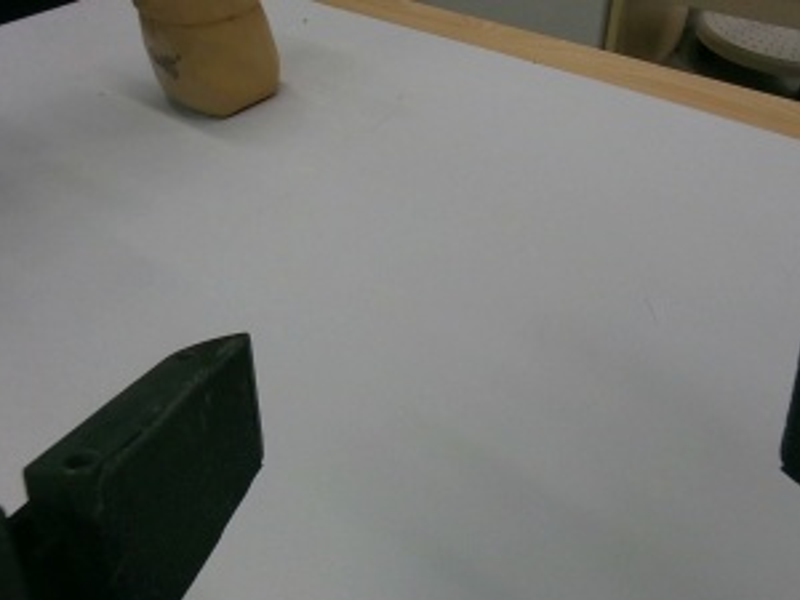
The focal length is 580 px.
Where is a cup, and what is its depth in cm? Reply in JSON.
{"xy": [209, 54], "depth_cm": 34.2}
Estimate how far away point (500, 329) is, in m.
0.247
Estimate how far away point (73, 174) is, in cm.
32.9
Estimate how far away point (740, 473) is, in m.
0.200
